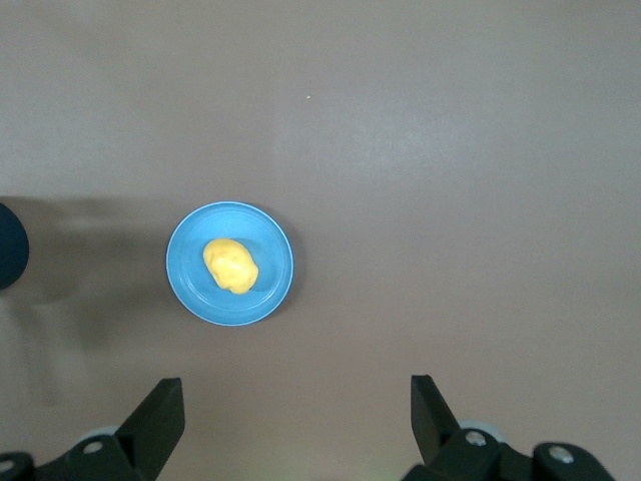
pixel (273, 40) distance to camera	56.9 centimetres
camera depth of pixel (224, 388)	66.1 centimetres
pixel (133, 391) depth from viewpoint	66.3 centimetres
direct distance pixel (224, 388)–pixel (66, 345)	27.7 centimetres
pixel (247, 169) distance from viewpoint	60.0 centimetres
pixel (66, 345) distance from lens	65.0 centimetres
